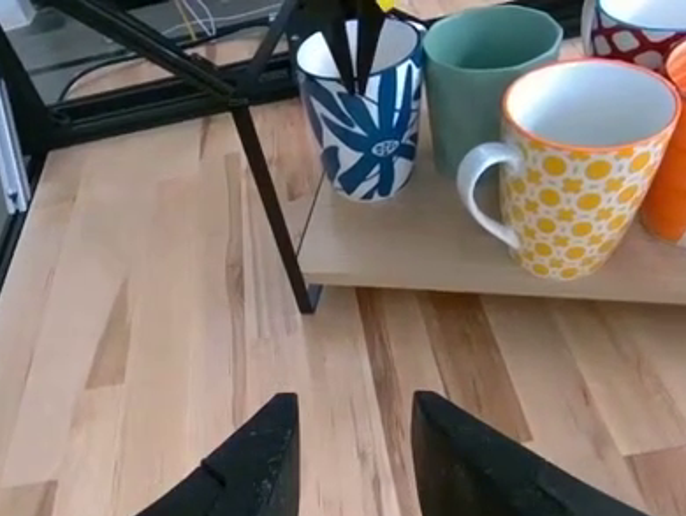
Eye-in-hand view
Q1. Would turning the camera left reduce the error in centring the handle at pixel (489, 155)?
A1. no

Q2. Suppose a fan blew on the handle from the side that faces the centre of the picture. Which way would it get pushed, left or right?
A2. right

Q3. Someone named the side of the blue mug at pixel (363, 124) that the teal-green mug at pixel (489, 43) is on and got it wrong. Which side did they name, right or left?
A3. left

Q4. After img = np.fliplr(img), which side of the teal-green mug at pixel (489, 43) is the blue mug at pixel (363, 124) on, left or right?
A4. right

